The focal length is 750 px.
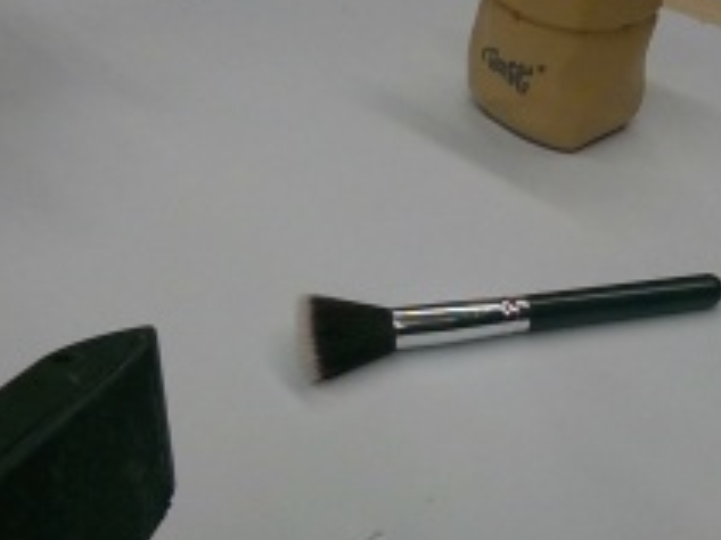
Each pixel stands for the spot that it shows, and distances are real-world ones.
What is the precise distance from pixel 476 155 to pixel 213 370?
157mm

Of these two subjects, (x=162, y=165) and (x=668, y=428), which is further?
(x=162, y=165)

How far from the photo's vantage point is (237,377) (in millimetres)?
242

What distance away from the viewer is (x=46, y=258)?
0.294 m

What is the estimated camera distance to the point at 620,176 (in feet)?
1.045

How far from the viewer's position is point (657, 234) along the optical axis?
0.286 meters

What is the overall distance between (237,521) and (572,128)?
218 mm

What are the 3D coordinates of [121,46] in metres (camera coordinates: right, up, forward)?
(-0.128, 0.121, 0.431)

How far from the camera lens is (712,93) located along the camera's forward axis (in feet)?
1.214

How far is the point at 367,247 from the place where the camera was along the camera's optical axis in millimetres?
289

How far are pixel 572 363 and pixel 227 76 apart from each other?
0.250 m

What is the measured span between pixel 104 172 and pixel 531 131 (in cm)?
18.7

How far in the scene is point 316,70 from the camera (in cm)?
40.3

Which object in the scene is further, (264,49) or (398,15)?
(398,15)

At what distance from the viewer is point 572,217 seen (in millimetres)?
297

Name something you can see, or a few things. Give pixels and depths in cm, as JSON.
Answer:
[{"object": "makeup brush", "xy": [510, 316], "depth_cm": 24.3}]

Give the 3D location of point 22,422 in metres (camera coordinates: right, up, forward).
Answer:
(-0.030, -0.014, 0.071)

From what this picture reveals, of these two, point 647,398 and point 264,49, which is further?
point 264,49
